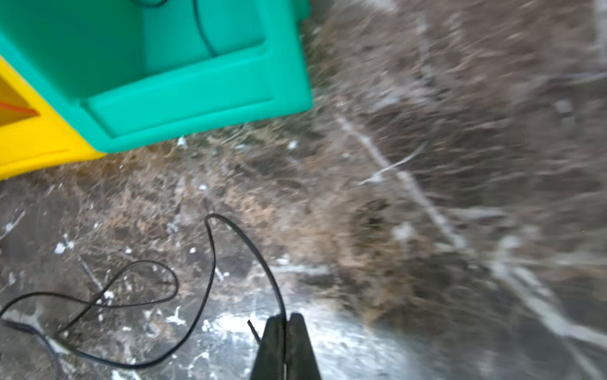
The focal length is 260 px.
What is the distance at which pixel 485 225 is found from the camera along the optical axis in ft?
0.40

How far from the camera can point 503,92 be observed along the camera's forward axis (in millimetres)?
119

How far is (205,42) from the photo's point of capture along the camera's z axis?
0.494 ft

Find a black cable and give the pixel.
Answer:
(212,272)

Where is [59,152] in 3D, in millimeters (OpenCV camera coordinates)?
(-140, -20, 140)

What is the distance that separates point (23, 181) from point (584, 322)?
35.3 centimetres

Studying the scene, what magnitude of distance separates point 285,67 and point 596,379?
16.5 centimetres

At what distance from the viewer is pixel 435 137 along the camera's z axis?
12.5 cm

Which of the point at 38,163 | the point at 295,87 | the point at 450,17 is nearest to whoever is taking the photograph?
the point at 295,87

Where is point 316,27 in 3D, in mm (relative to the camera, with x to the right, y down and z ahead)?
(6, -82, 138)

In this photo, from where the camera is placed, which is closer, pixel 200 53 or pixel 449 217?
pixel 449 217

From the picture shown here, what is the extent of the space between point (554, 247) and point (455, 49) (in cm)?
8.9

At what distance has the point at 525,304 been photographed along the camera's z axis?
0.12 metres

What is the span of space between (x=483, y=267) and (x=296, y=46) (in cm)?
11.7

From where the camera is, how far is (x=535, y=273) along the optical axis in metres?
0.12

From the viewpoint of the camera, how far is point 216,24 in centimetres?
14.9

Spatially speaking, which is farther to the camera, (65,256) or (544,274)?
(65,256)

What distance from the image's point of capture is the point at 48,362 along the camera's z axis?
0.19m
